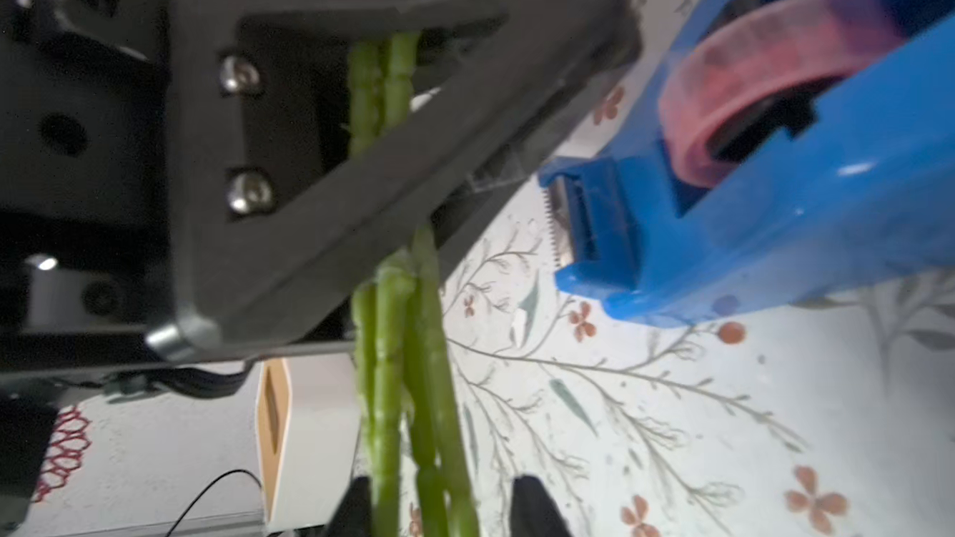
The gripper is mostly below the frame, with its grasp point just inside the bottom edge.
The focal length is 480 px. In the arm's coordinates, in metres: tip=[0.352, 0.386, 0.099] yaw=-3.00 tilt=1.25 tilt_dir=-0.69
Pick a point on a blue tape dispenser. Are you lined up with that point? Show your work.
Blue tape dispenser: at (883, 120)
Where the gripper would land, going straight down: (720, 480)
Error right in the picture ≈ 0.068 m
Error up in the picture ≈ 0.054 m
Picture right, in the arm's axes = (cos(yaw), sin(yaw)) = (cos(-3.00), sin(-3.00)) = (-0.990, -0.141)
Picture up, in the arm's axes = (-sin(yaw), cos(yaw)) = (0.141, -0.990)
Move = error right × picture right + error up × picture up = 0.068 × (-0.990, -0.141) + 0.054 × (0.141, -0.990) = (-0.060, -0.063) m
Target = tip + move = (0.352, 0.386) + (-0.060, -0.063) = (0.292, 0.323) m
Length of the move = √((-0.060)² + (-0.063)²) = 0.087 m
Lined up (within 0.02 m)? 0.087 ≥ 0.02, so no
